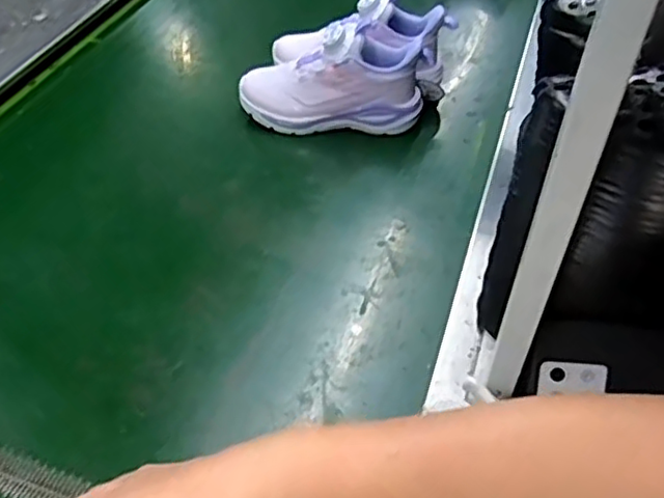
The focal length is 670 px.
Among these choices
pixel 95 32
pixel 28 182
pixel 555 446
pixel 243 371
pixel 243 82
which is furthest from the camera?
pixel 95 32

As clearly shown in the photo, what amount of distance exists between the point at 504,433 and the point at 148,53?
72.2 centimetres

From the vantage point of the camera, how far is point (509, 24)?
98.1 cm

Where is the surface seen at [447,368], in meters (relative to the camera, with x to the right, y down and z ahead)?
(0.090, 0.093, 0.523)

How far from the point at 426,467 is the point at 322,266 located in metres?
0.345

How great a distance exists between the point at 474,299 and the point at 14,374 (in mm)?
375

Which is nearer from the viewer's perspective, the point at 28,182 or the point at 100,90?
the point at 28,182

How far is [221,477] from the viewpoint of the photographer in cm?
28.9

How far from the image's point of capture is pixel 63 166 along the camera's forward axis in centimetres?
70.7

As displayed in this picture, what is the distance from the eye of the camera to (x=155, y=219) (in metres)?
0.657

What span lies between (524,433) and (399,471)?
2.22 inches

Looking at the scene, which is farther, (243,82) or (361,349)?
(243,82)

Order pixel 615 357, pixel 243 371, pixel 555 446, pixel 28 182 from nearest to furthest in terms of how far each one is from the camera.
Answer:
pixel 555 446 → pixel 615 357 → pixel 243 371 → pixel 28 182

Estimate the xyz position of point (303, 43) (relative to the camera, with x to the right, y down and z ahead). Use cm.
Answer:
(-3.4, -24.9, 80.4)

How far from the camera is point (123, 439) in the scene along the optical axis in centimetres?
49.1

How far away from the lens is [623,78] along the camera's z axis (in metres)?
0.295

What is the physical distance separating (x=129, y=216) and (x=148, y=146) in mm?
104

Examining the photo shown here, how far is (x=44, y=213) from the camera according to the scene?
65.9 cm

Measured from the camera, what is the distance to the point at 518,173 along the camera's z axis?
472 millimetres

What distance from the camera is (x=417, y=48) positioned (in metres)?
0.721

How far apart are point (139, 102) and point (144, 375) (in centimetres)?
37.8

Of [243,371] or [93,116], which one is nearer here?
[243,371]

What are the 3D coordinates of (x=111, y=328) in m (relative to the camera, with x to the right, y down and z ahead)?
(-0.187, 0.067, 0.567)
